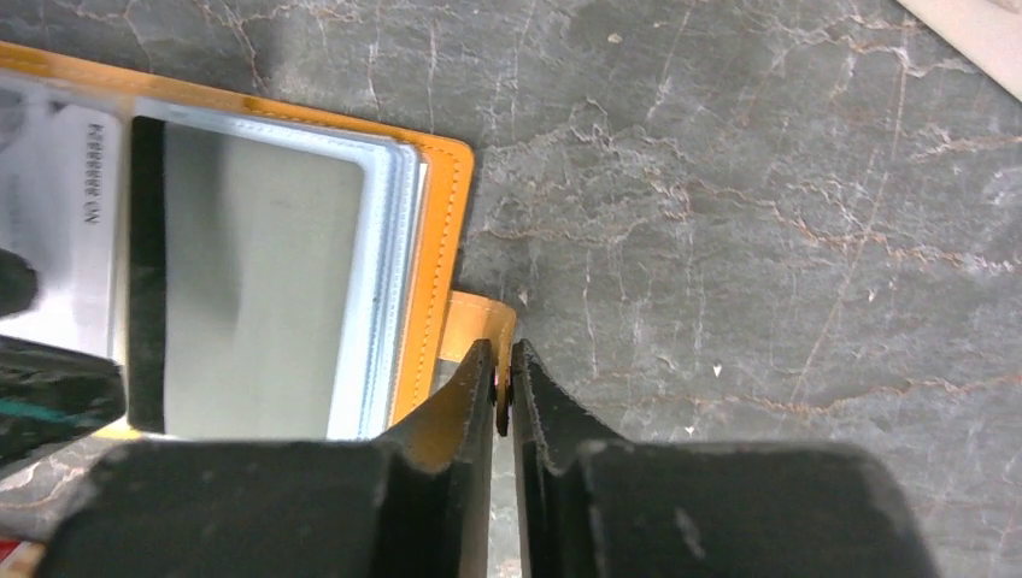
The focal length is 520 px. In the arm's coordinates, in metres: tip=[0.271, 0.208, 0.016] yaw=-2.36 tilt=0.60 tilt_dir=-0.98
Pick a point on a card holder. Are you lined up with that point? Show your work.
Card holder: at (445, 318)
Going straight down, the gripper lands at: (499, 338)
Gap right in the picture ≈ -0.016 m
Gap up in the picture ≈ 0.008 m
Picture right, in the arm's axes = (cos(yaw), sin(yaw)) = (cos(-2.36), sin(-2.36)) = (-0.710, -0.704)
Picture up, in the arm's axes = (-sin(yaw), cos(yaw)) = (0.704, -0.710)
Move = gap right × picture right + gap up × picture up = -0.016 × (-0.710, -0.704) + 0.008 × (0.704, -0.710) = (0.017, 0.006) m
Target = tip + move = (0.271, 0.208) + (0.017, 0.006) = (0.288, 0.214) m
Length of the move = √(0.017² + 0.006²) = 0.018 m
Lined up (within 0.02 m)? 0.018 < 0.02, so yes
